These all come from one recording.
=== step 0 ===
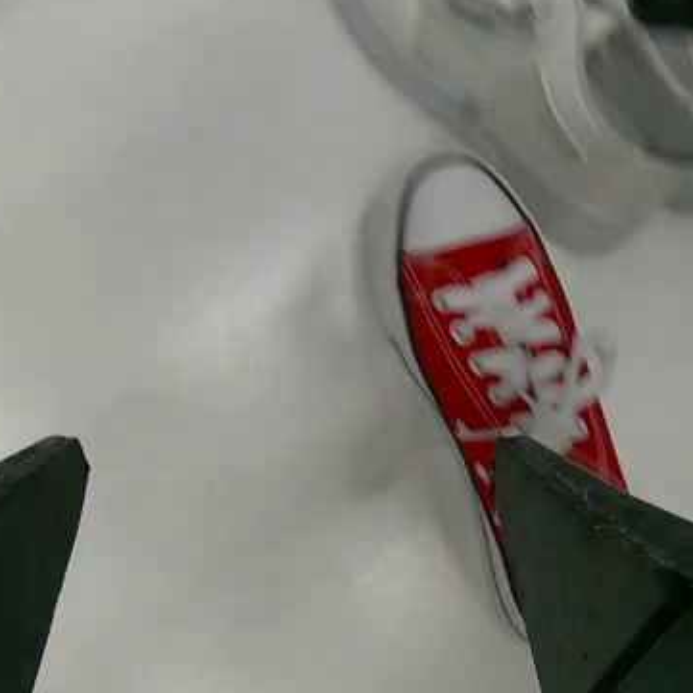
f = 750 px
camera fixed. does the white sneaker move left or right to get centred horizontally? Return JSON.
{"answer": "left"}

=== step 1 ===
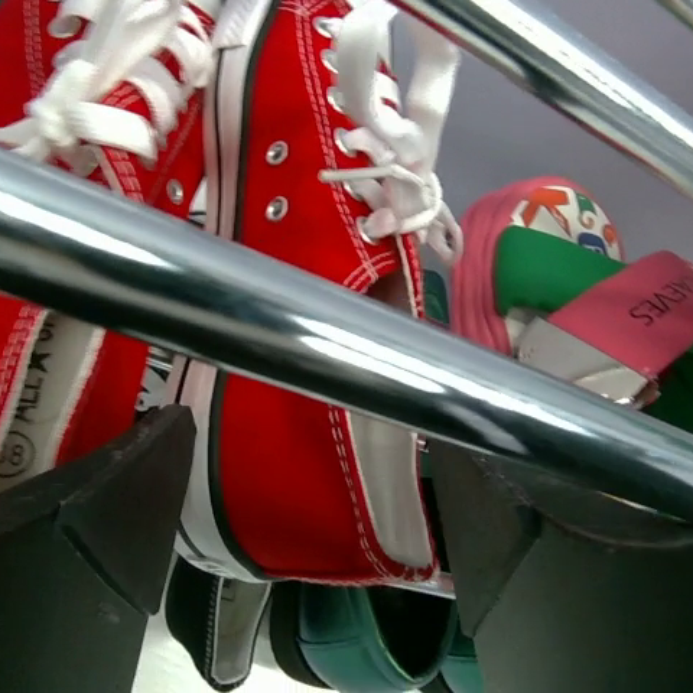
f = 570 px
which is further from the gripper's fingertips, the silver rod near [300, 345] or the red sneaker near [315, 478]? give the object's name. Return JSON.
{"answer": "silver rod"}

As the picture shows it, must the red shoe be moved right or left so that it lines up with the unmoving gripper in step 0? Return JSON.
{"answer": "left"}

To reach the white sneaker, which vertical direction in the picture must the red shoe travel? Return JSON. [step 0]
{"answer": "up"}

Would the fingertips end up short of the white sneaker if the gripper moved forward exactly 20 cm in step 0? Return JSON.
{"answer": true}

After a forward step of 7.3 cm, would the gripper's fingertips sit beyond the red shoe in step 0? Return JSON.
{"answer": false}

